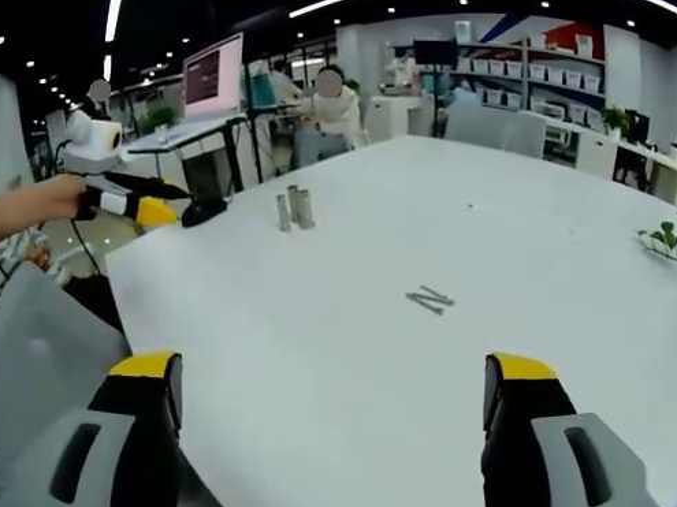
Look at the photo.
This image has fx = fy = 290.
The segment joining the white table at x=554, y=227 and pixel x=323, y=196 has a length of 0.49 metres.
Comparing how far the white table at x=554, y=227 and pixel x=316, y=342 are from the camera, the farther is the white table at x=554, y=227.
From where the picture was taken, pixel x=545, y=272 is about 0.34 metres away.
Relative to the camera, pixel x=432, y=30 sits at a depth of 4.16 metres.
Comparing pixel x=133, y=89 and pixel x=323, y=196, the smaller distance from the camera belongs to pixel x=323, y=196.
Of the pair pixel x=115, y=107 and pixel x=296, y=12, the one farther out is pixel x=296, y=12.
